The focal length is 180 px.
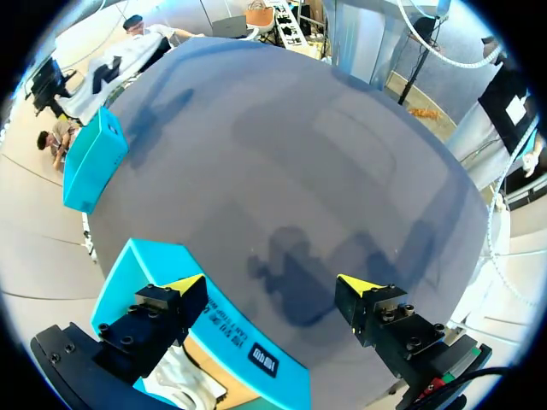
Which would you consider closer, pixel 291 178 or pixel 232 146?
pixel 291 178

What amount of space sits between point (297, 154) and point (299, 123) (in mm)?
83

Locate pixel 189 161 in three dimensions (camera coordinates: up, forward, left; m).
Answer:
(0.114, 0.384, 0.195)

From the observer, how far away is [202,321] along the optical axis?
195 millimetres

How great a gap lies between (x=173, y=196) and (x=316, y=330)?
406 mm

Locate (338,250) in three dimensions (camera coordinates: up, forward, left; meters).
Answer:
(-0.073, 0.298, -0.116)

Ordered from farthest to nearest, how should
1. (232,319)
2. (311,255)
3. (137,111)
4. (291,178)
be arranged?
(137,111) > (291,178) > (311,255) > (232,319)

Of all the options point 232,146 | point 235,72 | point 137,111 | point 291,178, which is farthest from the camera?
point 137,111

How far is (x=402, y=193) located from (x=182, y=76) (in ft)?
2.681

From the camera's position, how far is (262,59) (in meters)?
0.455

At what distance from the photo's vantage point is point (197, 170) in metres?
0.374

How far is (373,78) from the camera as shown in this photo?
2.001 ft

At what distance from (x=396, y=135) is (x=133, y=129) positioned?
824mm

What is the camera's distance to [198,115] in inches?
16.51

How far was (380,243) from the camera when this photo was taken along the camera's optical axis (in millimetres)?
289

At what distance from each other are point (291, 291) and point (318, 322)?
0.263ft

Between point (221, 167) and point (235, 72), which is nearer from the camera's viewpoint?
point (221, 167)

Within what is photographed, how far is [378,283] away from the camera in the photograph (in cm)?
27.3

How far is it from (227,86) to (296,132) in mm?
280

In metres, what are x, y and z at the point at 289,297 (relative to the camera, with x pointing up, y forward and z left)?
(-0.155, 0.290, -0.030)

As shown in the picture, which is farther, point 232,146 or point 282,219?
point 232,146

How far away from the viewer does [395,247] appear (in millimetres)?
283

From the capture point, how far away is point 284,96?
394 mm
